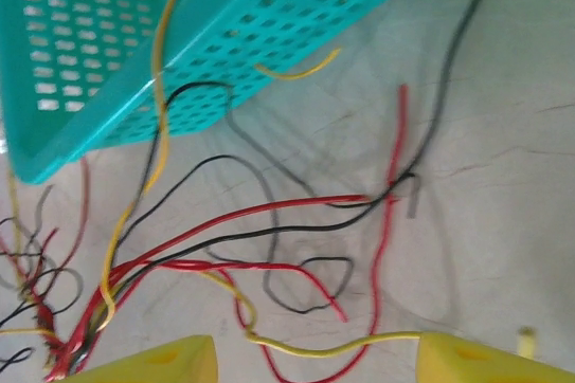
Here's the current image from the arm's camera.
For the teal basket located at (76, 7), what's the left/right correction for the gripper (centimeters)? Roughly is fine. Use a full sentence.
Relative to the jaws, the side-to-side position of the teal basket located at (76, 7) is 15 centimetres left.

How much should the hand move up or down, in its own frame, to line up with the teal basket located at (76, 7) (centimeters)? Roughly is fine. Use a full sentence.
Viewed through the wrist-mounted camera, the teal basket located at (76, 7) is displaced vertically from the gripper's boresight by 7 centimetres up.

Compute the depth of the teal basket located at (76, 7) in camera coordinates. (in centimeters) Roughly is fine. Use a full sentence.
Measured from the camera, the teal basket located at (76, 7) is 26 centimetres away.

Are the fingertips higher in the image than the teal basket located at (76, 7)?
No.

